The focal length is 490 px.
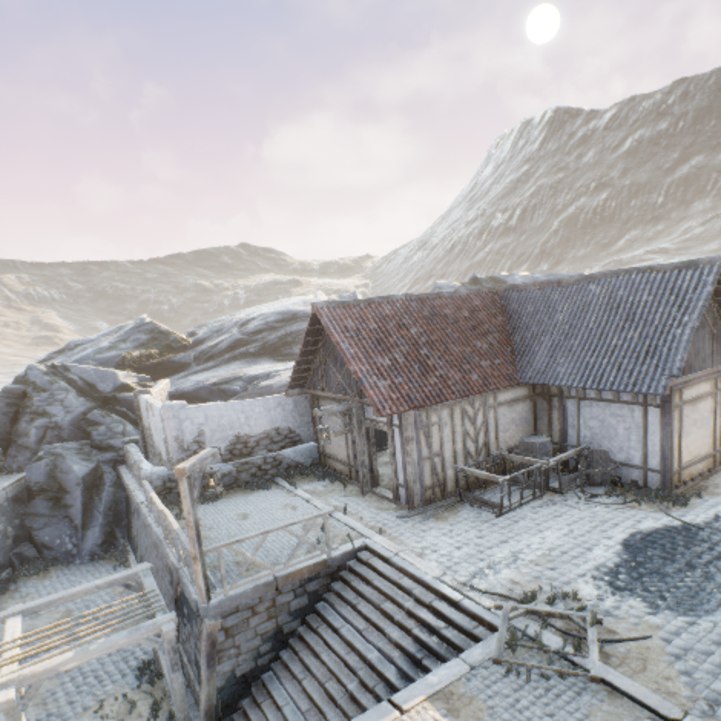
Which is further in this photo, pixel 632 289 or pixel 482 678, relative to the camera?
pixel 632 289

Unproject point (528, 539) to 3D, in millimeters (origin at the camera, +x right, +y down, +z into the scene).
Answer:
(3959, 4249, 11293)

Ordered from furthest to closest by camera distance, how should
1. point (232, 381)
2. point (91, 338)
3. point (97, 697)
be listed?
point (91, 338) → point (232, 381) → point (97, 697)

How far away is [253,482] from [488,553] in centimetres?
924

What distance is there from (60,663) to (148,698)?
4.03 m

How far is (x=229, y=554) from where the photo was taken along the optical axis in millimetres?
12003

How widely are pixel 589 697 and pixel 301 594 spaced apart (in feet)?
21.2

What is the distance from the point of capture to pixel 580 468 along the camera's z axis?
530 inches

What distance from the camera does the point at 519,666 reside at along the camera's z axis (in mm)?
7340

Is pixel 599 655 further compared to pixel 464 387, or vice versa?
pixel 464 387

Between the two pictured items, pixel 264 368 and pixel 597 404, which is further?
pixel 264 368

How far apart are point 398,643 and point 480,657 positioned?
2166mm

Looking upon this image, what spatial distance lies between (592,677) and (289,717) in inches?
237

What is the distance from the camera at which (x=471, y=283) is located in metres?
35.9

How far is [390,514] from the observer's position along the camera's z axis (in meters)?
13.5

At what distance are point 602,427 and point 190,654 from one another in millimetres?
12571

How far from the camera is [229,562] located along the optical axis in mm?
11601

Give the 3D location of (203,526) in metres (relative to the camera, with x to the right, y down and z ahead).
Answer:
(-4.56, 4.87, 13.88)

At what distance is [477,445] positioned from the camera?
1464 centimetres

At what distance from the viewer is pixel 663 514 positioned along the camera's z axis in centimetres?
1187

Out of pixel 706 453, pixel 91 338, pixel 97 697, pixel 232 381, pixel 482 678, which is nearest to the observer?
pixel 482 678

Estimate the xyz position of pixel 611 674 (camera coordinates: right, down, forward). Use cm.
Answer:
(369, 463, 690)

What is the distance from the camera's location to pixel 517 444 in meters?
15.2
